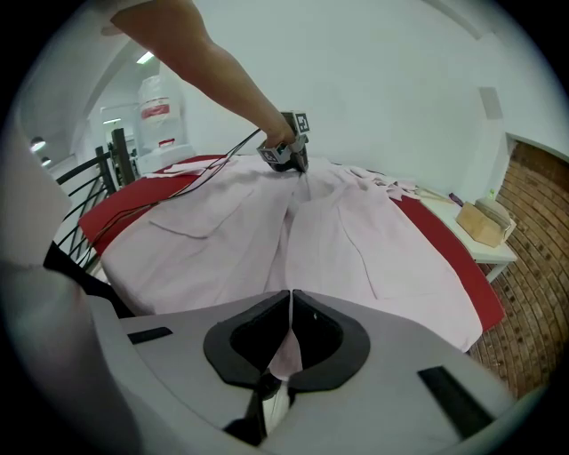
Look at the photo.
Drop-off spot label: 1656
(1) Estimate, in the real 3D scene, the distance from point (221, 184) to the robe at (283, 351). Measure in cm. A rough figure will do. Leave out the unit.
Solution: 34
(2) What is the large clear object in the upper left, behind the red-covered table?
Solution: A large water bottle
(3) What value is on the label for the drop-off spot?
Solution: 1656
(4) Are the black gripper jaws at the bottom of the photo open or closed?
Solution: Closed, tips together
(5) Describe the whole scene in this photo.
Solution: A pale pinkish-white garment is spread out over a table with a red covering, in a room with white walls and a brick section on the right. A person's arm reaches in from the top left, with the hand at a boxy device that has black-and-white markers and cables. A robot gripper is in the foreground.
